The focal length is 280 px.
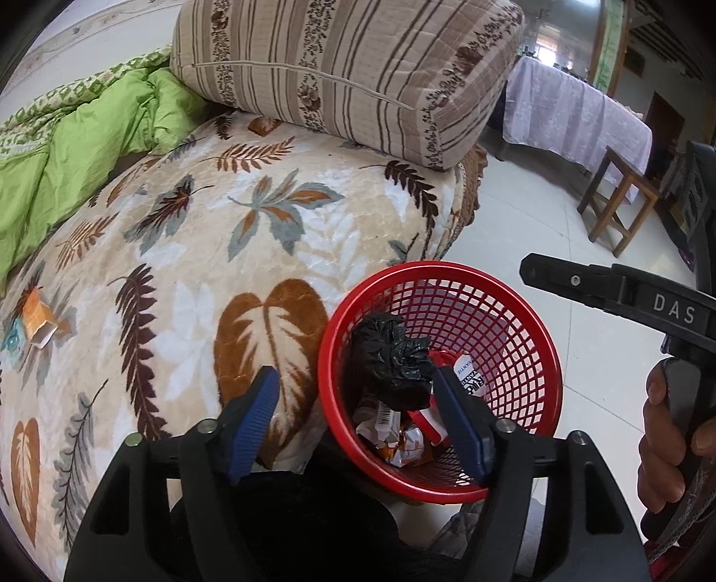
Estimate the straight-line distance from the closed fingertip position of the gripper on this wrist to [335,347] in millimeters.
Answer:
71

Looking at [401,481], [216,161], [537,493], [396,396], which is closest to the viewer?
[401,481]

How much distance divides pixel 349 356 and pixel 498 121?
7.145 ft

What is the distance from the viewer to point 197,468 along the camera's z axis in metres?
0.051

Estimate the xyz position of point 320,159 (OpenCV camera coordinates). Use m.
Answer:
(-0.057, -0.215, 0.386)

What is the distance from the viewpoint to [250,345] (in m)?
0.206

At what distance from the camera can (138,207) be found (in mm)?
317

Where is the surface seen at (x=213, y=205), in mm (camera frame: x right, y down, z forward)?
(-188, -122, 311)

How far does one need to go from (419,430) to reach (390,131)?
393mm

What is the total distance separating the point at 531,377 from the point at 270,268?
27.0 cm

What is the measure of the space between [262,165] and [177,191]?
5.72 inches

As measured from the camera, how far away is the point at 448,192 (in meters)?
0.386

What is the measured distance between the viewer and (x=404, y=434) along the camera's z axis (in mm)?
265

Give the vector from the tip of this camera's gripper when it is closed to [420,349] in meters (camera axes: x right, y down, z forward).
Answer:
(0.045, 0.001, 0.057)

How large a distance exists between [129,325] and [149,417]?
99mm

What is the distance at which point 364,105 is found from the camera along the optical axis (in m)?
0.332

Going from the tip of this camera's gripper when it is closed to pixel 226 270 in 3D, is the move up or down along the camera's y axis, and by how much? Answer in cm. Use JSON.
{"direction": "up", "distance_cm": 6.2}

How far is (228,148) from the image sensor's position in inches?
16.89

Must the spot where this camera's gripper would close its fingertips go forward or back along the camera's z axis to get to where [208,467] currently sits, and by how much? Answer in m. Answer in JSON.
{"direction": "back", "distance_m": 0.078}

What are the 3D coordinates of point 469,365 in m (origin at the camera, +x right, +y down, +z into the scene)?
(0.123, 0.074, 0.278)

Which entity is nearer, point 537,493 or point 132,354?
point 132,354

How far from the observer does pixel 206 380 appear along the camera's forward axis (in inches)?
7.19

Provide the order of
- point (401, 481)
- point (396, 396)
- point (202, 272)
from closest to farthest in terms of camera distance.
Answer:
point (401, 481) < point (396, 396) < point (202, 272)

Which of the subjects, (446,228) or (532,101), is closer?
(446,228)

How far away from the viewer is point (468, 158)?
18.04 inches

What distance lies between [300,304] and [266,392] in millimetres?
142

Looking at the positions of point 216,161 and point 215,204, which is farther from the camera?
point 216,161
